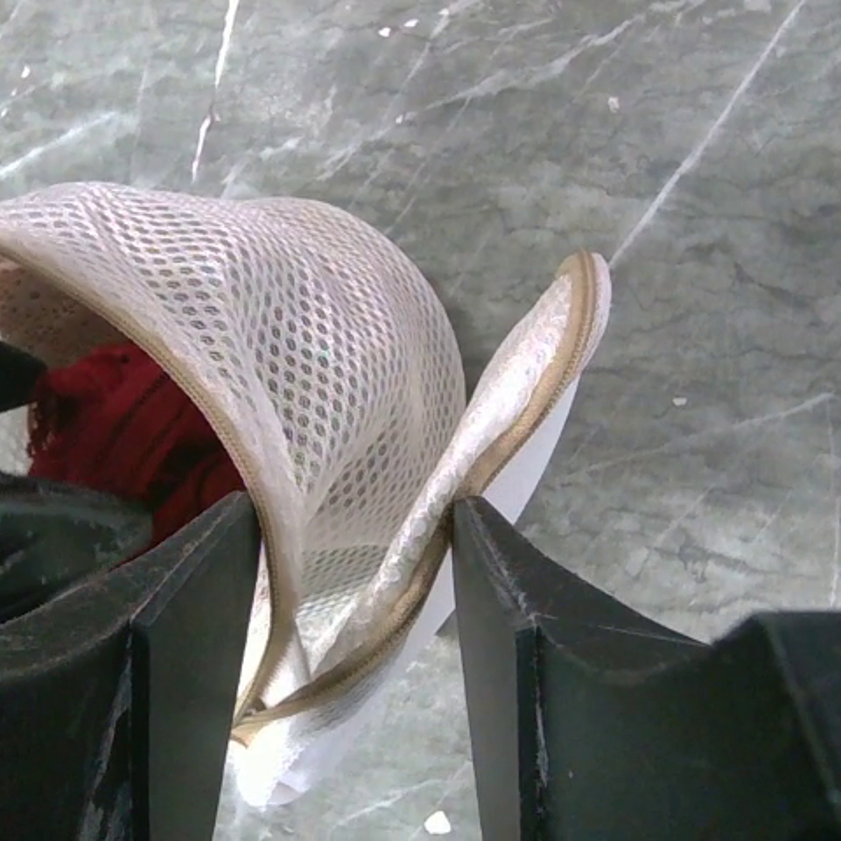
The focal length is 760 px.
Input: Is the bag at column 270, row 298 on the gripper's right or left side?
[A] left [B] right
Output: A
Input: Tool tip moves 30 mm along its heading. Still short of the bag at column 270, row 298 afterwards?
[A] Yes [B] No
Output: A
